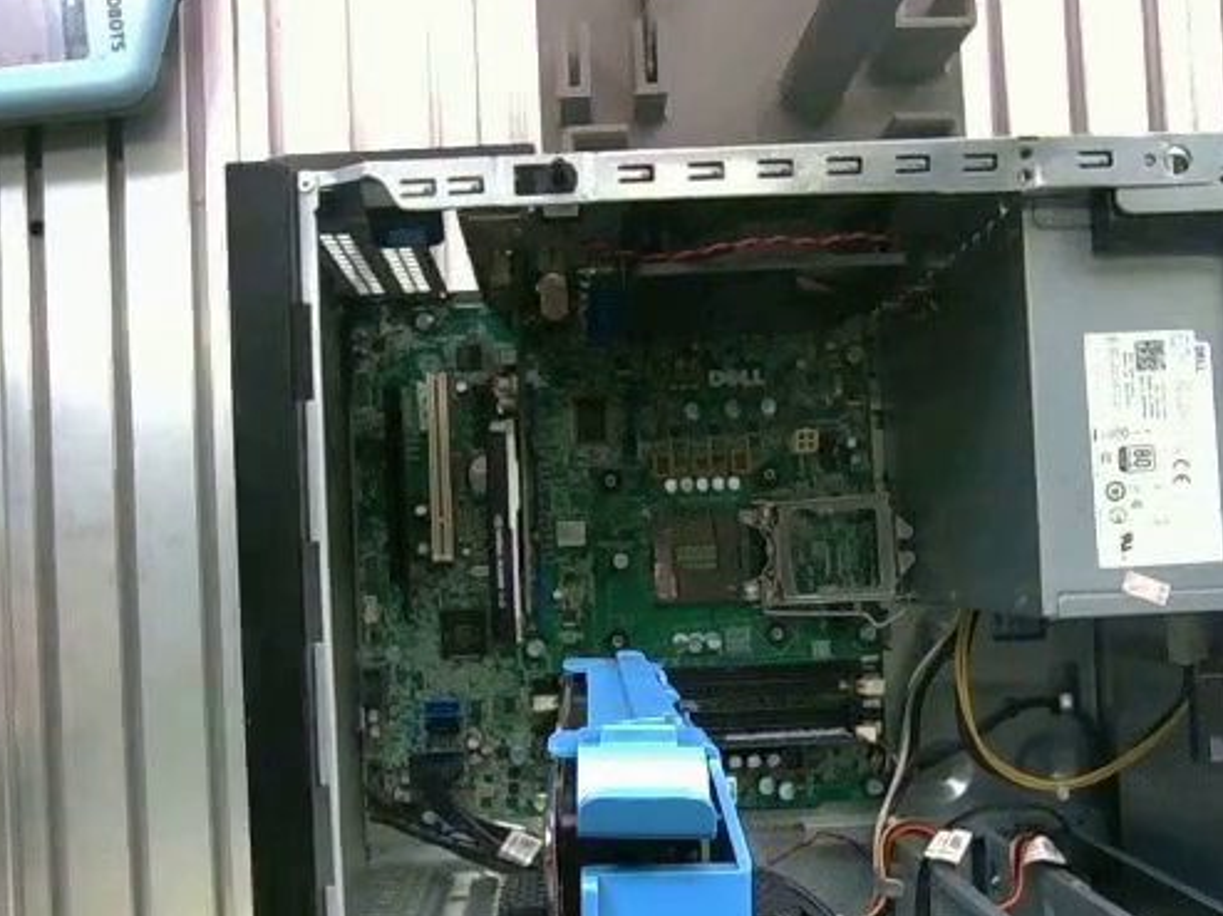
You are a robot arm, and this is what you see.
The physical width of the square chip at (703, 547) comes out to 4.4 cm.
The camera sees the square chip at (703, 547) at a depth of 46.1 cm.
